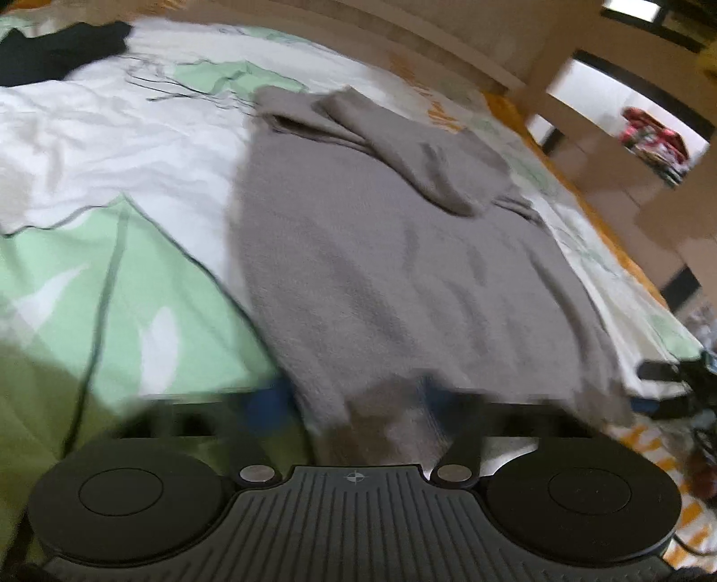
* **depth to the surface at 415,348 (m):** 0.193
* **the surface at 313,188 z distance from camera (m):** 0.254
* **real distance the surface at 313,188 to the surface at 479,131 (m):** 0.633
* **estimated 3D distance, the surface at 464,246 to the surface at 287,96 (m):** 0.258
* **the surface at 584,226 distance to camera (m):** 0.578
